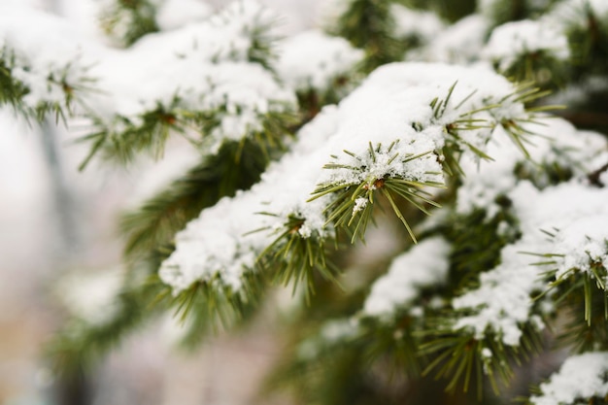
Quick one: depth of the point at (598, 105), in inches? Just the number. 13.3
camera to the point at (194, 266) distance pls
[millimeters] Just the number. 192
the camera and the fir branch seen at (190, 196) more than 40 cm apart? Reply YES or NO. NO
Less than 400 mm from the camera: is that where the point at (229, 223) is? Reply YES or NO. YES
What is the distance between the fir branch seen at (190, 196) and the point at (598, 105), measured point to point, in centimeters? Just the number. 32.1
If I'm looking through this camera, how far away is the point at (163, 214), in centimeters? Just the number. 25.3
